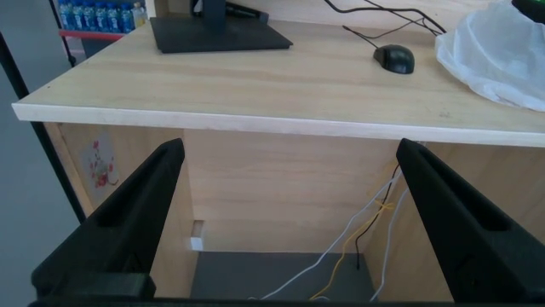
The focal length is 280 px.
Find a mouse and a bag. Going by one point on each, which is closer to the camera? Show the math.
Mouse: pixel (394, 56), depth ≈ 42.4 cm
Bag: pixel (490, 52), depth ≈ 36.4 cm
Compare the depths: 36.4 < 42.4
Answer: bag
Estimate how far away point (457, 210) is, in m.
0.088
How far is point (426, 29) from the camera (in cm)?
63.2
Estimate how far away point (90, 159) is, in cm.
42.3
